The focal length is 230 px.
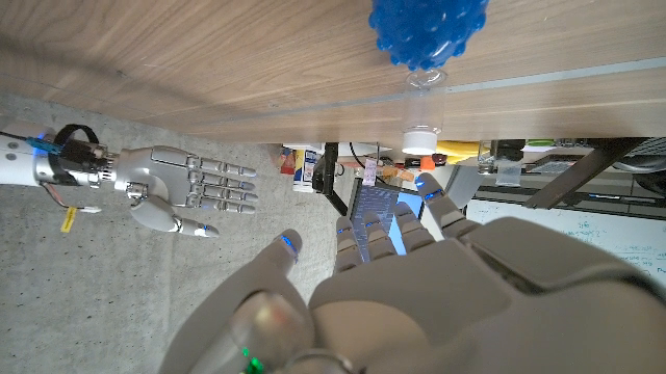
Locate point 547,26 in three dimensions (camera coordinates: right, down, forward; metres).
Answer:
(0.157, -0.116, 0.170)

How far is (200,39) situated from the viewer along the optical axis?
0.796 ft

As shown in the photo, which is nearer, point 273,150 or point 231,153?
point 231,153

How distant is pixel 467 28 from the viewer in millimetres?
111

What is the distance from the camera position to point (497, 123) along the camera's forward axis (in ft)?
1.242

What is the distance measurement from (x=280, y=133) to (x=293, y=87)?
0.349 metres

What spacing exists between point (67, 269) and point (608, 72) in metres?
1.179

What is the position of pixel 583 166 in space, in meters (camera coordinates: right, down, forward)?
(0.658, -0.077, 0.609)

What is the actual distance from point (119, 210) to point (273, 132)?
58.0cm

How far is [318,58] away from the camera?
249mm

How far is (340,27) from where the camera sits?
0.647 ft

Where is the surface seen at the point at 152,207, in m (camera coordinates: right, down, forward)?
(-0.268, 0.012, 0.340)

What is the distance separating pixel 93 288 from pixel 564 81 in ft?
3.859

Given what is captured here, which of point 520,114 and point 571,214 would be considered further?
point 571,214

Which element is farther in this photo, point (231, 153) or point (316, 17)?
point (231, 153)

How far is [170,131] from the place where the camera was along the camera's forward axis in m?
0.859

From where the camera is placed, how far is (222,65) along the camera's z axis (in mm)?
294

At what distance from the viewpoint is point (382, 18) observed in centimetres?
11.6

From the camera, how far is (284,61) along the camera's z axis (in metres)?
0.265

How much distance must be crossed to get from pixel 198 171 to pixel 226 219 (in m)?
0.751

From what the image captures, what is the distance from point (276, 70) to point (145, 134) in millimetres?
788

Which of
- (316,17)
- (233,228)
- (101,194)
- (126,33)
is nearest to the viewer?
(316,17)

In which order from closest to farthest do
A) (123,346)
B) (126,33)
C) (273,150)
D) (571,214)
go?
1. (126,33)
2. (123,346)
3. (273,150)
4. (571,214)
